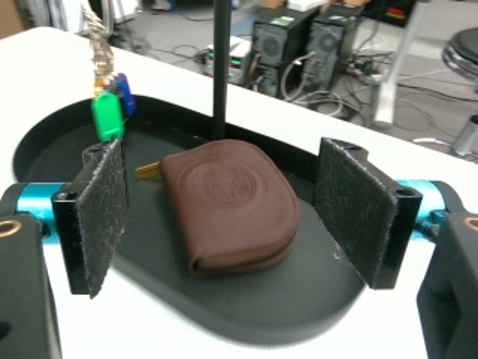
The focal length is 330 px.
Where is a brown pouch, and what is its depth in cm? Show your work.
Position in the image: (233, 199)
Endpoints: (177, 223), (292, 188)
Size in the image = √((292 - 177)² + (223 - 188)²) = 120 px
True size ≈ 8.4 cm
Distance = focal length · true size / size in the image = 330 · 8.4 / 120 = 23.1 cm
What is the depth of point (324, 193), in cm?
10.6
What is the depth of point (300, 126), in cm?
36.3
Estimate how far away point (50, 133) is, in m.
0.31
